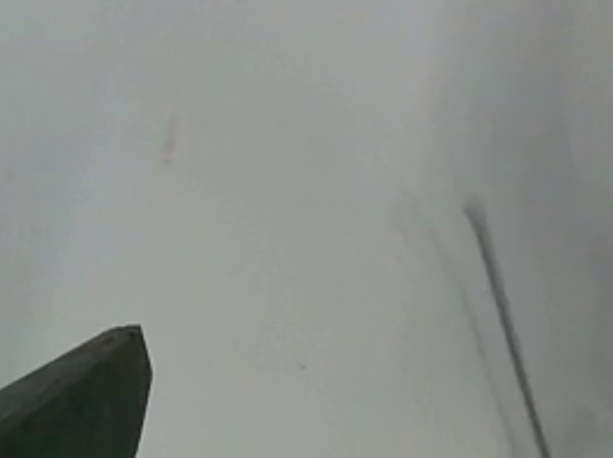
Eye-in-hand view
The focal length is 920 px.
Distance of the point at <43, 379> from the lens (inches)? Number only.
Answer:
4.8
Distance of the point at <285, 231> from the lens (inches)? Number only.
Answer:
17.2
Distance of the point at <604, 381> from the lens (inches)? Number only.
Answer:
17.2
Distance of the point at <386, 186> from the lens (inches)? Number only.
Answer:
17.8
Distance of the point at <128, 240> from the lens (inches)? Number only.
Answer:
16.7
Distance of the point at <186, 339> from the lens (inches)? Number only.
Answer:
16.3
